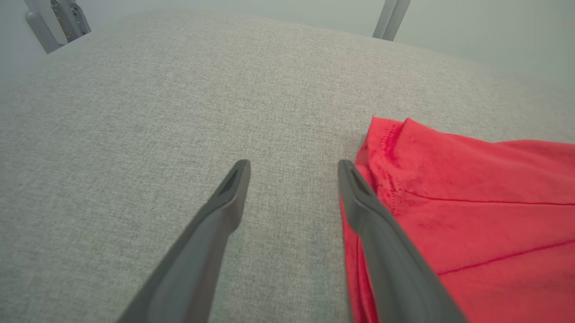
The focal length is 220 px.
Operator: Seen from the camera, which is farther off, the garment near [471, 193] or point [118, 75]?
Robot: point [118, 75]
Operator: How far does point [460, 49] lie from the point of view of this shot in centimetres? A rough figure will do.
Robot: 67
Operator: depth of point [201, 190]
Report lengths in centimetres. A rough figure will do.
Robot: 14
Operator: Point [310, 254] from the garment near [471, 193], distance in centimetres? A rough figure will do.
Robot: 11
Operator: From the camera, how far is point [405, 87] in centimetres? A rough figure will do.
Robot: 25
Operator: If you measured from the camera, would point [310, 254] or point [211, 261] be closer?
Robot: point [211, 261]
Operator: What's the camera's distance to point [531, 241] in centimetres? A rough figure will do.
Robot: 12
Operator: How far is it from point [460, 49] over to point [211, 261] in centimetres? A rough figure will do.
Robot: 90
